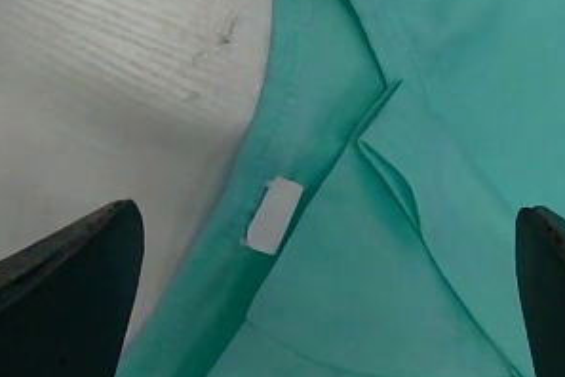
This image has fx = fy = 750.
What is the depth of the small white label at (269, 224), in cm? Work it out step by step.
Actual size ≈ 2.6 cm
Endpoints: (258, 251), (289, 181)
Size in pixels = √((289 - 258)² + (251 - 181)²) = 77 px
Depth = focal length × actual size / size in pixels = 750 × 2.6 / 77 = 25.3 cm
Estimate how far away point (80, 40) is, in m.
0.23
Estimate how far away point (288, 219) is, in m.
0.26
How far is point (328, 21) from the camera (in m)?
0.27
